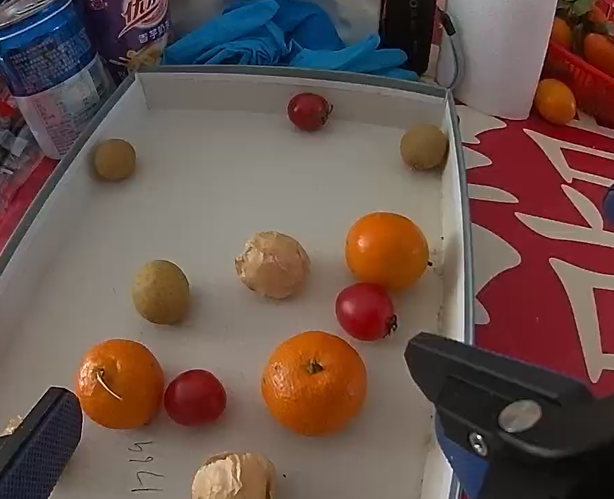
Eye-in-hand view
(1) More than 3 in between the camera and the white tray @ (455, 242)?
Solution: yes
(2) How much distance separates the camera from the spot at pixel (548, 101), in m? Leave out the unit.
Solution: 0.260
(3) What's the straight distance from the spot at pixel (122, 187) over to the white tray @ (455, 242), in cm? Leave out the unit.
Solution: 18.3
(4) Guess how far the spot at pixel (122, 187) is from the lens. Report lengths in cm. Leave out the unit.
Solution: 22.9
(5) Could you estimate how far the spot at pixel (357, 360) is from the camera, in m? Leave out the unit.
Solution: 0.143
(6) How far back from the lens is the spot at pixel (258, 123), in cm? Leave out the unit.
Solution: 26.1
